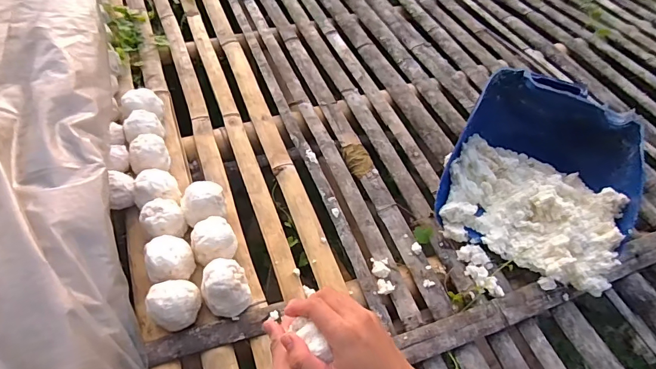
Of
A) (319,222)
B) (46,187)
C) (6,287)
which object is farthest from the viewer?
(319,222)

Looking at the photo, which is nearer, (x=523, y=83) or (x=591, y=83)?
(x=523, y=83)

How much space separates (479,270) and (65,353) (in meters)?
0.586

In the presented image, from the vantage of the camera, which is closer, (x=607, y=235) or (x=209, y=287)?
(x=209, y=287)

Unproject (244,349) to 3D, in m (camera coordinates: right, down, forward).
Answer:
(-0.120, 0.237, 0.590)

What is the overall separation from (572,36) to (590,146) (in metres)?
0.486

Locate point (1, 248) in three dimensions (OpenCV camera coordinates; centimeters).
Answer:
(-41.3, 8.0, 52.0)

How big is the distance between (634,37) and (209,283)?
1213 mm

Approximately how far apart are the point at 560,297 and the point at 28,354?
28.36 inches

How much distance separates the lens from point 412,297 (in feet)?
2.129

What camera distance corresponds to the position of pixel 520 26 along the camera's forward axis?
1.113 m

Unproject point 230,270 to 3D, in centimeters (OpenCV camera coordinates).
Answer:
(-14.1, 12.4, 59.5)

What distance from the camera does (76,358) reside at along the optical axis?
0.465m

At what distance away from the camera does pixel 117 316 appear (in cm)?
54.6

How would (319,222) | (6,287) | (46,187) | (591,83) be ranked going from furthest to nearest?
(591,83)
(319,222)
(46,187)
(6,287)

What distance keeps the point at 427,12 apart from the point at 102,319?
1.069 meters

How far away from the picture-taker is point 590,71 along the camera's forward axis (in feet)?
3.320

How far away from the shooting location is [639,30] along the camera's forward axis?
110.4cm

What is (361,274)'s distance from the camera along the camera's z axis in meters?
0.677

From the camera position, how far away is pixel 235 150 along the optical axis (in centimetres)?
82.9

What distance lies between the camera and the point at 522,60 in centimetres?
102.7

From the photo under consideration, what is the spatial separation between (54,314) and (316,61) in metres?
0.771

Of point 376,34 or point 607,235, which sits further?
point 376,34
